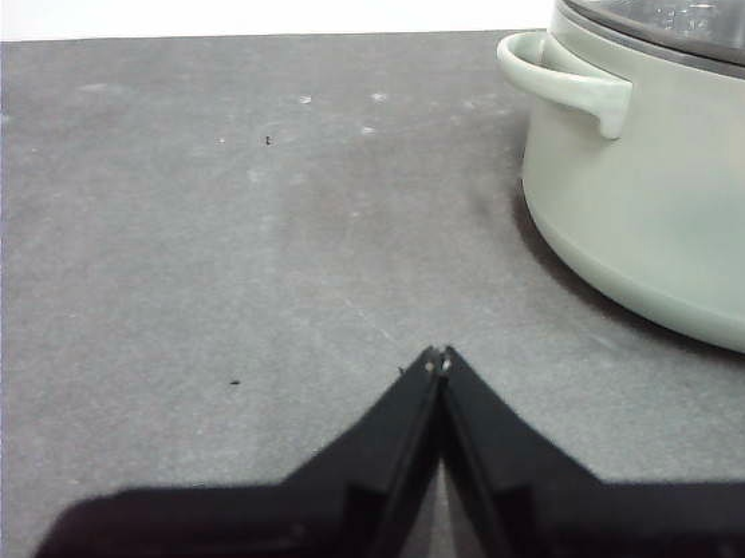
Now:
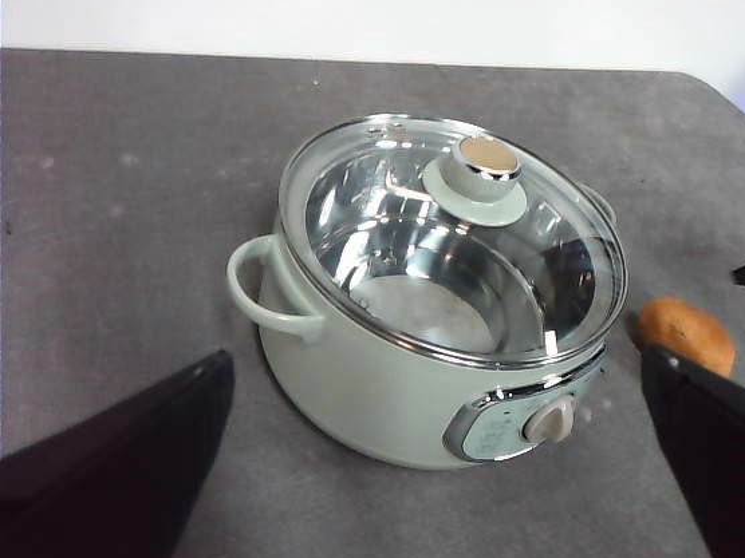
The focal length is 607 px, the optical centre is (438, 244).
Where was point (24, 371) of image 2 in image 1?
[274, 241]
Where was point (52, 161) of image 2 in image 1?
[309, 99]
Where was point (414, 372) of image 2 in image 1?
out of view
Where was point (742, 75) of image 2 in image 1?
out of view
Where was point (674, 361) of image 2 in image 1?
on the gripper
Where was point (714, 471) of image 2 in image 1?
on the gripper
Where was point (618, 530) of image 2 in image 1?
out of view
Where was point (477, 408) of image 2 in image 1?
out of view
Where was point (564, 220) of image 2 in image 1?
out of view
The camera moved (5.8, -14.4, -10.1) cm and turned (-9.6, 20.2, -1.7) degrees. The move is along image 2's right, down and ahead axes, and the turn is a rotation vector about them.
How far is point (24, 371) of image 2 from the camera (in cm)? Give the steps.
In image 1: (274, 241)
Lens distortion: small
Corrected for the turn = (274, 241) rotated by (9.6, -20.2, 1.7) degrees = (4, 117)
Shift in y = 117 − 371 = -254 px
Pixels from centre = 117 − 244 = -127 px
Depth = (focal length × move down − pixels from centre × move ahead) / shift = (607 × (-14.4) − (-127) × (-10.1)) / (-254) = (-8740.8 − 1282.7) / (-254) = -10023.5 / (-254) = 39.5 cm
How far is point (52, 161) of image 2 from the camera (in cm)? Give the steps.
In image 1: (309, 99)
Lens distortion: small
Corrected for the turn = (309, 99) rotated by (9.6, -20.2, 1.7) degrees = (45, -57)
Shift in y = -57 − 161 = -218 px
Pixels from centre = -57 − 244 = -301 px
Depth = (focal length × move down − pixels from centre × move ahead) / shift = (607 × (-14.4) − (-301) × (-10.1)) / (-218) = (-8740.8 − 3040.1) / (-218) = -11780.9 / (-218) = 54.0 cm
